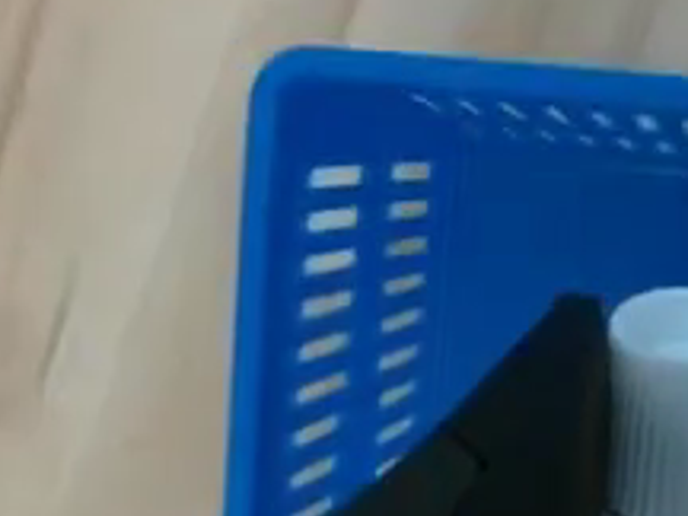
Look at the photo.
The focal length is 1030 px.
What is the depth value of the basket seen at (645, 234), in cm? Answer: Around 18cm
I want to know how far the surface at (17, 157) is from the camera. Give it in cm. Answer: Around 24cm
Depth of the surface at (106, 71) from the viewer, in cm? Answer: Around 23cm
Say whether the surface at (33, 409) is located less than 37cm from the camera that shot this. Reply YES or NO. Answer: YES
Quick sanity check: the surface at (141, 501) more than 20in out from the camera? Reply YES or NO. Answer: NO
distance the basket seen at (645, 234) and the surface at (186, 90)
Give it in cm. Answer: Around 10cm
